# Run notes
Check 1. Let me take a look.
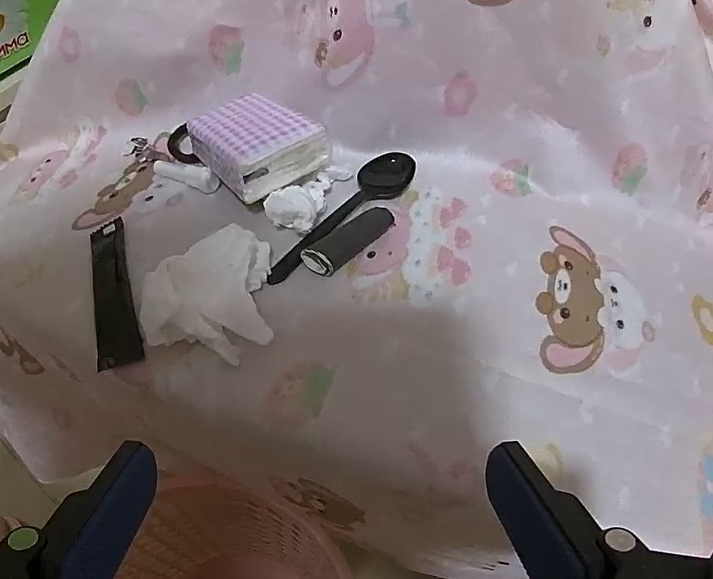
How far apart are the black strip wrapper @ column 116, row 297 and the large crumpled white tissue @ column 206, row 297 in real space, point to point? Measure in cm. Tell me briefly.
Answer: 5.4 centimeters
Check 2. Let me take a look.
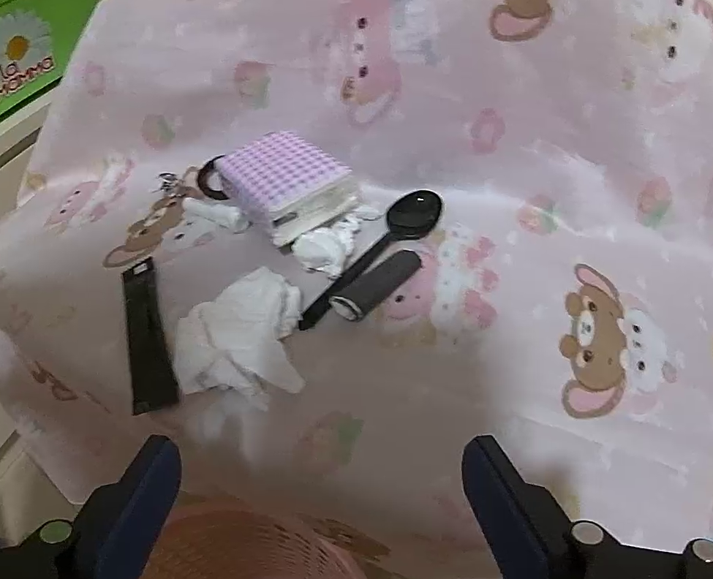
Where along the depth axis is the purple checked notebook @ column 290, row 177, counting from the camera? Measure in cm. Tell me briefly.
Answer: About 22.2 centimeters from the camera.
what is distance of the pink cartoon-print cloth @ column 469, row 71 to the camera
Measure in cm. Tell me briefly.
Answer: I'd say 22.0 centimeters.
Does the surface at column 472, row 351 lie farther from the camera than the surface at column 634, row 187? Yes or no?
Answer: No.
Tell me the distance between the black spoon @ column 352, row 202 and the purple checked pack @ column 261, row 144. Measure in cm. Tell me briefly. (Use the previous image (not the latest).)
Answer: Straight line: 5.7 centimeters.
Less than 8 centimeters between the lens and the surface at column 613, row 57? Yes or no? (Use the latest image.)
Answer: No.
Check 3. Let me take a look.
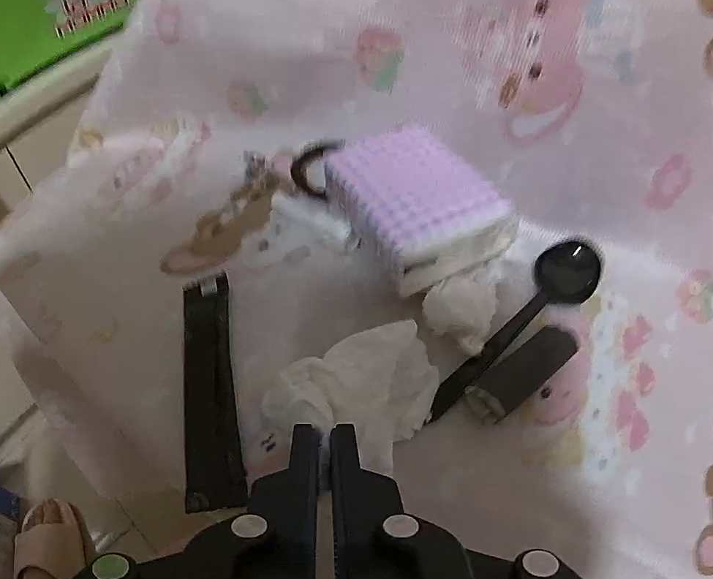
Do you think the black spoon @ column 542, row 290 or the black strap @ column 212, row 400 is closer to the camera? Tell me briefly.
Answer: the black strap
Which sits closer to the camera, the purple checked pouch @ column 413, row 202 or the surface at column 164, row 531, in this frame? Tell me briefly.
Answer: The purple checked pouch @ column 413, row 202 is closest.
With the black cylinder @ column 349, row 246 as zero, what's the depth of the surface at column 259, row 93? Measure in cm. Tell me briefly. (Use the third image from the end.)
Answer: Approximately 5.7 centimeters.
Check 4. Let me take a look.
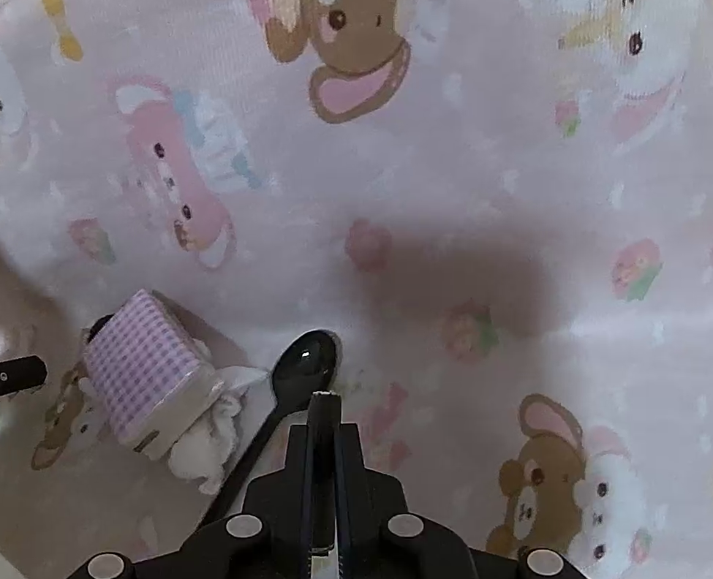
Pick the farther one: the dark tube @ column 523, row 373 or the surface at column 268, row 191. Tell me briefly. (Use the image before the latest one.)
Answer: I'd go with the surface at column 268, row 191.
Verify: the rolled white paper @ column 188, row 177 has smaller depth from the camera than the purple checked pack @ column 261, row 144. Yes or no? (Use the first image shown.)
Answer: No.
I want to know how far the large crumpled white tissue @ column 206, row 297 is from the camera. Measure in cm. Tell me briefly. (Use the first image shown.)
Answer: Maybe 17.6 centimeters.
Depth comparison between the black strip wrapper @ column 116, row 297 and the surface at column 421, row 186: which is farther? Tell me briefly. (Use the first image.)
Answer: The surface at column 421, row 186 is more distant.
